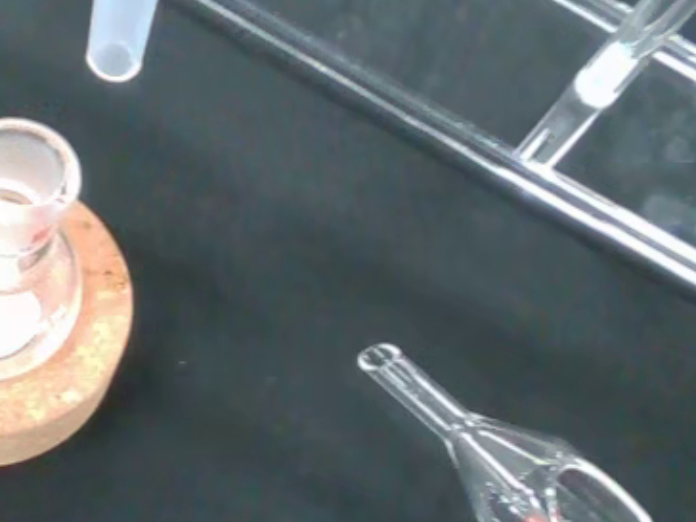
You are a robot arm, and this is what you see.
Q: Determine whether point <381, 417> is positioned at a distance of less than 8 in from the camera.
A: No
Q: the camera and point <519, 496> more than 30 in apart?
A: No
Q: I'm trying to figure out if point <268, 182> or the flask seen at <4, 230> is closer to the camera. Which?
A: The flask seen at <4, 230>
Q: Tell me whether point <293, 85> is closer to the camera than point <12, 226>.
A: No
Q: From the viewpoint of this shot, is point <557, 161> under 10 in away?
A: No
